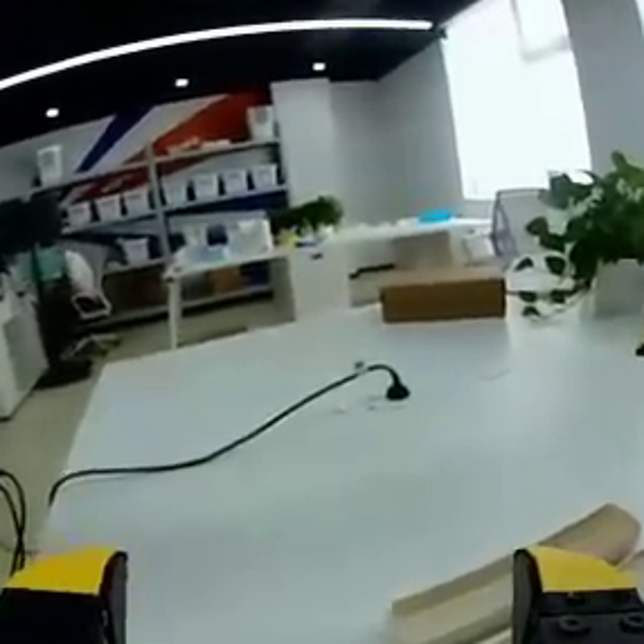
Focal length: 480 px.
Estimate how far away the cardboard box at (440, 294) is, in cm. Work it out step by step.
Actual size ~ 29.9 cm
Edges: (381, 294), (505, 294)
Size in pixels = 505 - 381 = 124 px
Depth = focal length * actual size / size in pixels = 480 * 29.9 / 124 = 115.7 cm
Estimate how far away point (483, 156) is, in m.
4.163
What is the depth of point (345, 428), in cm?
67.4
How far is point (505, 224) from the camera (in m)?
2.096
